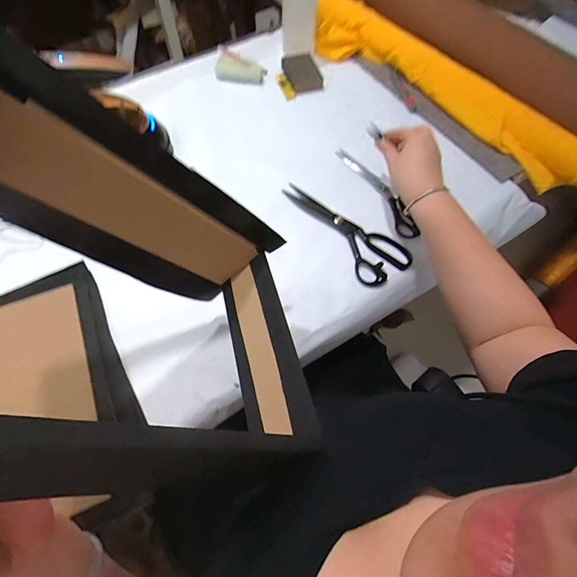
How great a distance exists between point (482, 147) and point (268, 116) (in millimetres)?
456

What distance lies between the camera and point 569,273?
1188mm

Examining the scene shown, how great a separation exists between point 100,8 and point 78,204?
7.120ft

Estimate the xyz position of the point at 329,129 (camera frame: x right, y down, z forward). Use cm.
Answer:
(9.0, -35.1, 74.1)

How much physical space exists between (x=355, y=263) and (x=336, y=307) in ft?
0.27

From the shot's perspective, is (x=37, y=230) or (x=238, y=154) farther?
(x=238, y=154)

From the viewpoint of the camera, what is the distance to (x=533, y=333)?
1.318 feet

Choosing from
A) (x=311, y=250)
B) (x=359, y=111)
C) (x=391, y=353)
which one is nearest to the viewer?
(x=311, y=250)

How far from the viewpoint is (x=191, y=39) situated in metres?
1.61

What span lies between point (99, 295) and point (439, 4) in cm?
92.5

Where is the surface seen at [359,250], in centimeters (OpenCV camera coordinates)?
(12.0, -6.3, 56.4)

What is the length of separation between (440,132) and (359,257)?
363 millimetres

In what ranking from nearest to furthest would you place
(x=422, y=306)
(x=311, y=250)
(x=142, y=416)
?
(x=142, y=416) → (x=311, y=250) → (x=422, y=306)

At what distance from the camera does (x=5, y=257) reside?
523mm

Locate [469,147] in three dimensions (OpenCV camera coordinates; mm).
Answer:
(357, -278, 666)

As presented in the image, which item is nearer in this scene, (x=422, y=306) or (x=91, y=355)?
(x=91, y=355)

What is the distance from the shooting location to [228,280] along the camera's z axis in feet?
1.45

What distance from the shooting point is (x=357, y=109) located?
0.74m

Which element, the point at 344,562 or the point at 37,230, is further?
the point at 37,230

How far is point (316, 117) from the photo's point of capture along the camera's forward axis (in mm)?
747

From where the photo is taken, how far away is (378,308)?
1.771 feet

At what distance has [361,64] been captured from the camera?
2.527 ft

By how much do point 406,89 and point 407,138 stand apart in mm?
294
